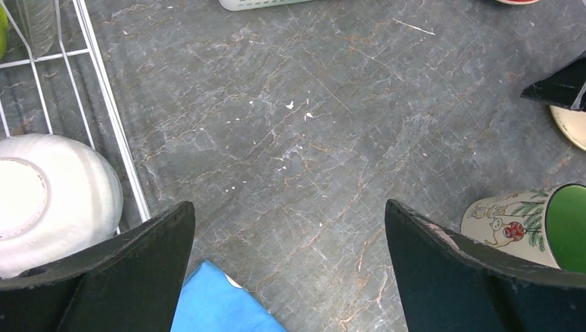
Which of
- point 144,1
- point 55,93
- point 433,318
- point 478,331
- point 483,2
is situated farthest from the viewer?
point 483,2

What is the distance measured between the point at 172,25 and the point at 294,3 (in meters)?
0.155

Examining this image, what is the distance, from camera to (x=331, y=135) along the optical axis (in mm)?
390

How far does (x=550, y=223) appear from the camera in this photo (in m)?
0.377

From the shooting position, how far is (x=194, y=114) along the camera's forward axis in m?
0.354

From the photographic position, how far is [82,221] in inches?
9.50

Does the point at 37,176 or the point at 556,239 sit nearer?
the point at 37,176

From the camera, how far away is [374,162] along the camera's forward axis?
0.397m

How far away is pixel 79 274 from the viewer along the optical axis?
0.233 ft

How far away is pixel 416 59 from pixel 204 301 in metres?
0.400

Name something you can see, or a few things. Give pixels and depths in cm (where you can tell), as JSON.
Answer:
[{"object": "white bowl", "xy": [34, 201], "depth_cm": 22.2}, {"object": "green-lined mug", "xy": [550, 227]}]

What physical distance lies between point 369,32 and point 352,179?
207 millimetres

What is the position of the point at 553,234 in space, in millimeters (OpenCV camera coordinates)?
(304, 80, 378)

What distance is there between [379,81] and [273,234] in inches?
9.43

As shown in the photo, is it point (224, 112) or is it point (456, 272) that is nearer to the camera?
point (456, 272)

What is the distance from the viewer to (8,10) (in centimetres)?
26.0

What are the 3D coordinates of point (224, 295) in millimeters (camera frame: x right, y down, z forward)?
(-65, 122, 308)

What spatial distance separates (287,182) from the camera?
0.364m
